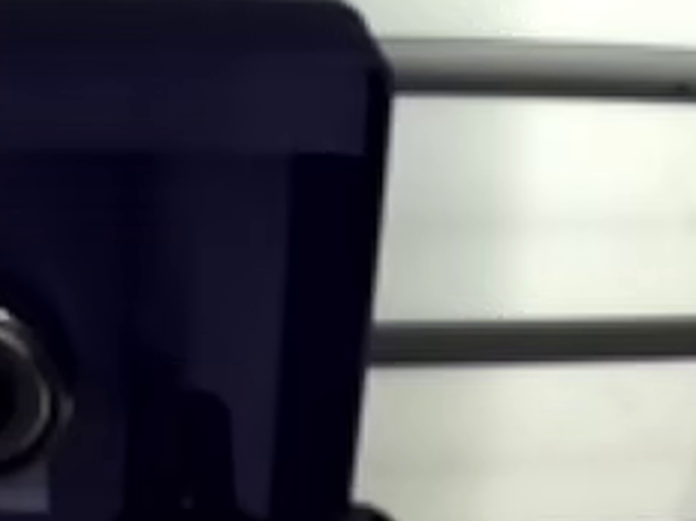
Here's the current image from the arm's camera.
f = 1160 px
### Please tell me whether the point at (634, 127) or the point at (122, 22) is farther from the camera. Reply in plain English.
The point at (634, 127) sits farther back.

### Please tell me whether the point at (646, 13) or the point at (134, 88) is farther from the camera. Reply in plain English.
The point at (646, 13) sits farther back.

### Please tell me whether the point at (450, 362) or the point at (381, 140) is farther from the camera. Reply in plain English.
The point at (450, 362) sits farther back.

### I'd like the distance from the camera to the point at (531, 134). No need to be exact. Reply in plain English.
Approximately 0.19 metres.

